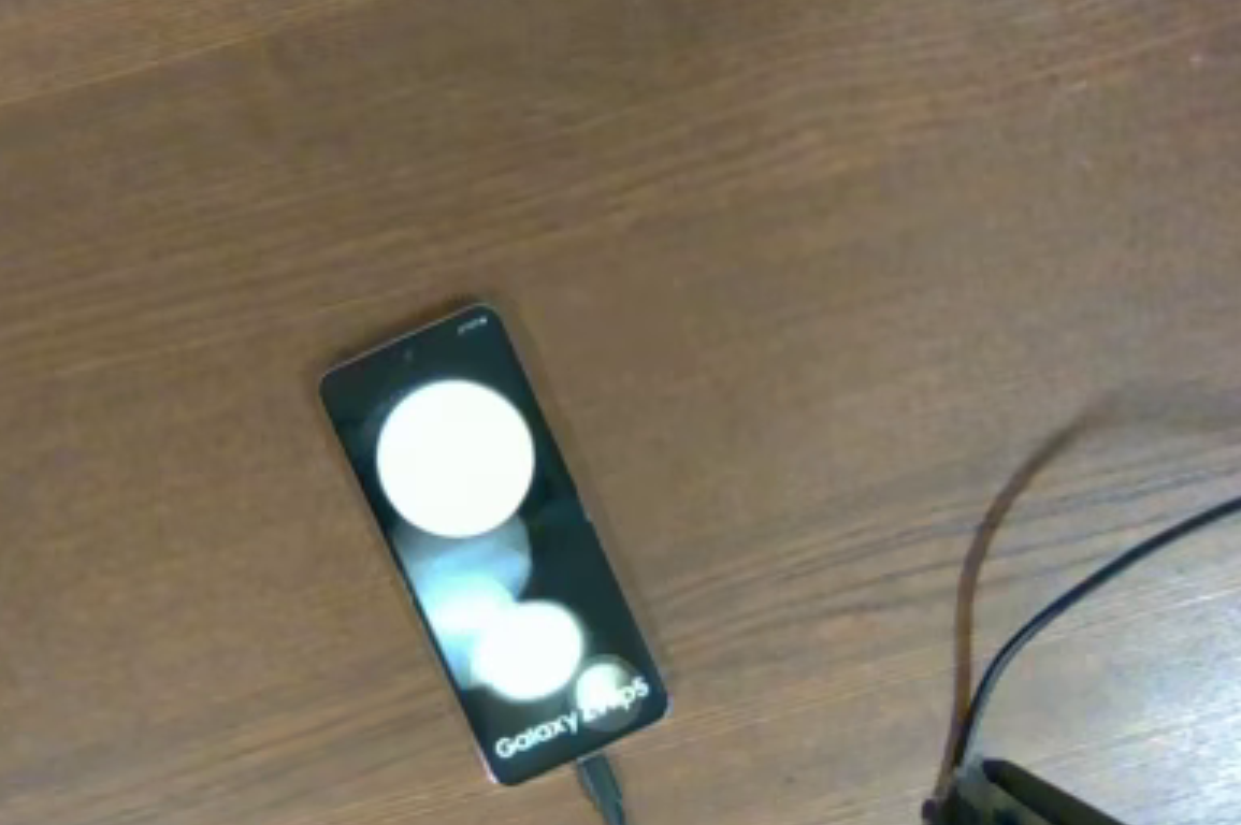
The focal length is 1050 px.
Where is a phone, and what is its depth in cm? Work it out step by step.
Position in the image: (436, 414)
Endpoints: (400, 336), (587, 751)
Apparent size = sqrt((587 - 400)**2 + (751 - 336)**2) = 455 px
True size ~ 16.5 cm
Depth = focal length * true size / apparent size = 1050 * 16.5 / 455 = 38.1 cm
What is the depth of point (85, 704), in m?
0.385
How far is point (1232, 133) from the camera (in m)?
0.389
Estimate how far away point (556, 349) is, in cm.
38.6
